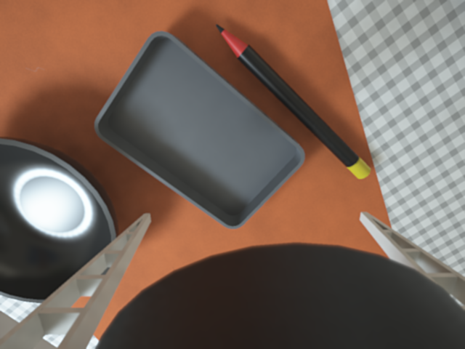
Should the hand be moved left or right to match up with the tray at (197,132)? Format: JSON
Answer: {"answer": "left"}
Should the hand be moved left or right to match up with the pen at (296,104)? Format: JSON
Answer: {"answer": "right"}
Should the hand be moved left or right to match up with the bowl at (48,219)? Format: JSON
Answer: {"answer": "left"}
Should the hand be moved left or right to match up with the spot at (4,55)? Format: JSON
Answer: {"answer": "left"}
